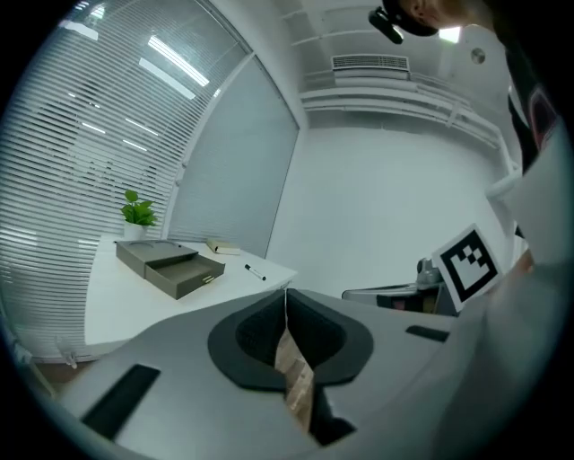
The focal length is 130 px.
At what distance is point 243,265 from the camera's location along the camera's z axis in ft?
2.084

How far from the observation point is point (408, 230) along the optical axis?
1.226m

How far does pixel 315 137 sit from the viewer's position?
67.00 inches

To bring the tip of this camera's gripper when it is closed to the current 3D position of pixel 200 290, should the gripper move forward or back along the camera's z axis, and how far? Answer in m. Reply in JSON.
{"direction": "forward", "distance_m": 0.201}

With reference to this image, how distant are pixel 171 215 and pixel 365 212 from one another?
1716mm

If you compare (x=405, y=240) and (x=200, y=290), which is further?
(x=405, y=240)

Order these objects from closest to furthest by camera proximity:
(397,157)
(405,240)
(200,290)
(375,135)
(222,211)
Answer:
(200,290), (222,211), (405,240), (397,157), (375,135)

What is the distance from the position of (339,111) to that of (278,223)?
201.1cm

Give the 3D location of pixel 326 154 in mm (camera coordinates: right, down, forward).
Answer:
(521, -976, 1617)

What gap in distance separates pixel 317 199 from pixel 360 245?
72.3 centimetres

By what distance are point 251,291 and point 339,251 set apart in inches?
48.73

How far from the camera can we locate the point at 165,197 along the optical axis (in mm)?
566

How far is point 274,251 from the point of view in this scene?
160.0cm

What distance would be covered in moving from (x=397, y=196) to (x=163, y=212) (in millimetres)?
2105

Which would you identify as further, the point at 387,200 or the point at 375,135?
the point at 375,135

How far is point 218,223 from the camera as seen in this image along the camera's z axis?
924 millimetres

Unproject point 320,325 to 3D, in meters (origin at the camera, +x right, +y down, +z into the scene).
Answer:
(0.020, 0.056, 0.067)

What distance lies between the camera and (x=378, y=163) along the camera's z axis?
1405mm

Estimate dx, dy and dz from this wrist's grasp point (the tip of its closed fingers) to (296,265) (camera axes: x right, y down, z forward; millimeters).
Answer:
(106, 379, 1413)

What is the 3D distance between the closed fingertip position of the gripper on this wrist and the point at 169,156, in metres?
0.859

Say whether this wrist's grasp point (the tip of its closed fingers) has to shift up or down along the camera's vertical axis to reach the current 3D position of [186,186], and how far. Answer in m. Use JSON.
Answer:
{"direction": "up", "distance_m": 0.295}

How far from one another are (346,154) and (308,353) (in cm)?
195.5

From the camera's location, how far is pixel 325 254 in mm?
1459

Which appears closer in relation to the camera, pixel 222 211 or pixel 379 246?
pixel 222 211

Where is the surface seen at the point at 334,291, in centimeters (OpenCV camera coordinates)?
(53.2, 71.1, 138.6)

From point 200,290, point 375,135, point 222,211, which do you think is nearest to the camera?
point 200,290

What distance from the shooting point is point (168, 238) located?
0.619 meters
